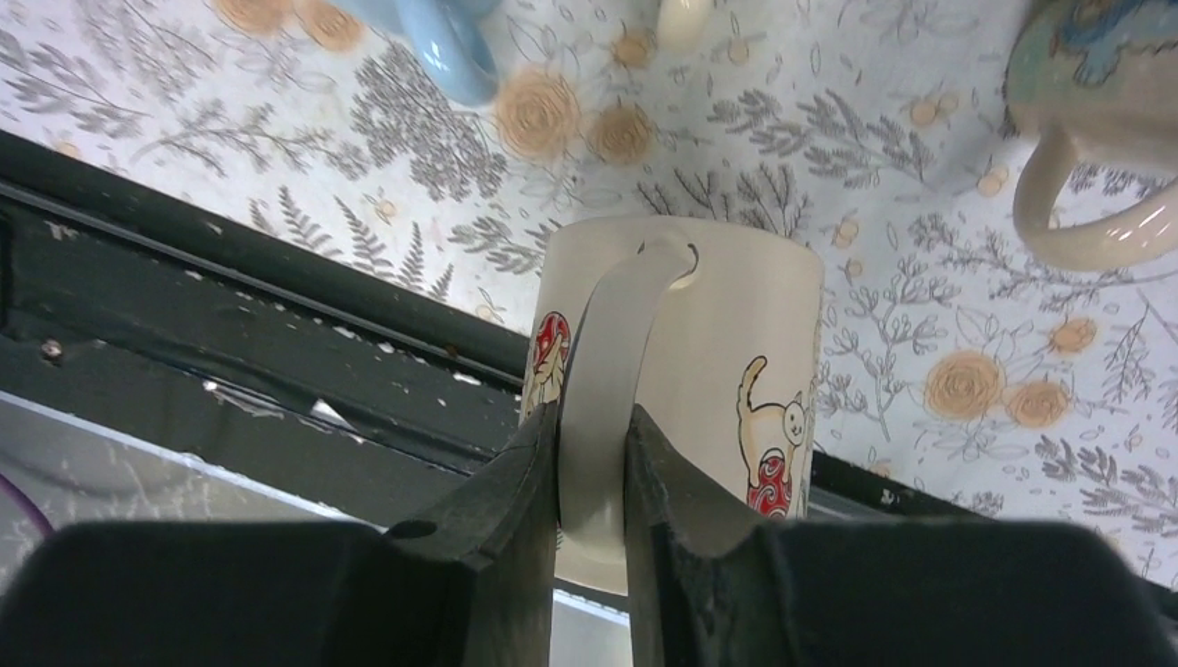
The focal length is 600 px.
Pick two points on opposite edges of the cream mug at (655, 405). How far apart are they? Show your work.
Real span: about 9.3 cm
Edges: (523, 398), (813, 415)
Span in the image = sqrt((813 - 523)^2 + (415 - 398)^2) = 290 px
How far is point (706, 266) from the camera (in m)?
0.172
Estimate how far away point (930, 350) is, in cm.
31.0
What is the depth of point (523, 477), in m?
0.095
